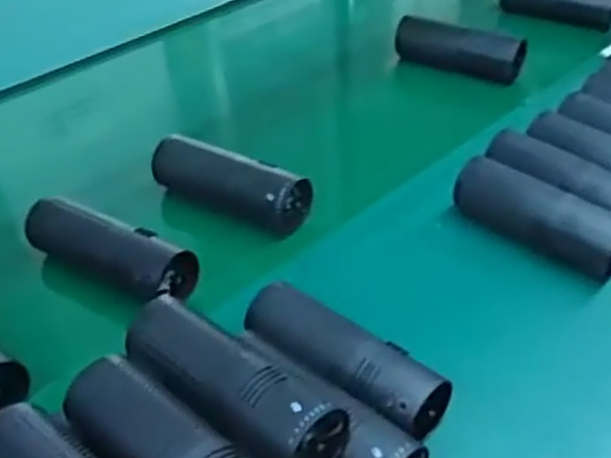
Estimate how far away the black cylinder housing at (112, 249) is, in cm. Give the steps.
Endpoints: (29, 211), (195, 289)
True span ~ 16.2 cm
Span in the image = sqrt((195 - 29)**2 + (289 - 211)**2) = 183 px
Focal length ~ 740 px
Depth = focal length * true span / span in the image = 740 * 16.2 / 183 = 65.5 cm
